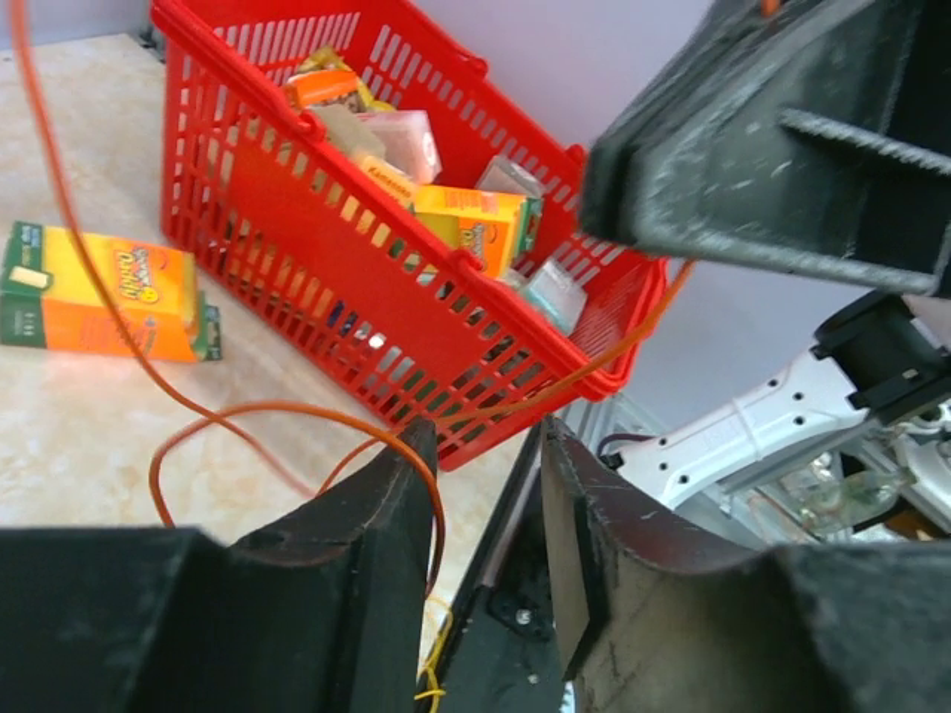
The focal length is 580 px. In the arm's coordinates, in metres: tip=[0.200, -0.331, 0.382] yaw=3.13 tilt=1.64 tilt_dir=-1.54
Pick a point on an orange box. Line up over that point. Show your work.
Orange box: pixel (51, 305)
Where the gripper would land: (486, 432)
Error right in the picture: about -0.198 m
Error up in the picture: about 0.225 m
Picture right, in the arm's axes = (cos(yaw), sin(yaw)) = (cos(3.13), sin(3.13)) = (-1.000, 0.012)
Picture up, in the arm's axes = (-sin(yaw), cos(yaw)) = (-0.012, -1.000)
Move = error right * picture right + error up * picture up = -0.198 * (-1.000, 0.012) + 0.225 * (-0.012, -1.000) = (0.195, -0.227) m
Target = tip + move = (0.200, -0.331) + (0.195, -0.227) = (0.395, -0.558) m
Length of the move = sqrt(0.195^2 + (-0.227)^2) = 0.299 m
Lined up already (within 0.02 m)? 0.299 >= 0.02, so no
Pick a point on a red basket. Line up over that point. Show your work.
Red basket: pixel (294, 230)
Where the gripper would land: (486, 432)
Error right in the picture: about -0.063 m
Error up in the picture: about 0.321 m
Picture right, in the arm's axes = (cos(yaw), sin(yaw)) = (cos(3.13), sin(3.13)) = (-1.000, 0.012)
Picture up, in the arm's axes = (-sin(yaw), cos(yaw)) = (-0.012, -1.000)
Move = error right * picture right + error up * picture up = -0.063 * (-1.000, 0.012) + 0.321 * (-0.012, -1.000) = (0.059, -0.322) m
Target = tip + move = (0.200, -0.331) + (0.059, -0.322) = (0.259, -0.653) m
Length of the move = sqrt(0.059^2 + (-0.322)^2) = 0.327 m
Lined up already (within 0.02 m)? 0.327 >= 0.02, so no
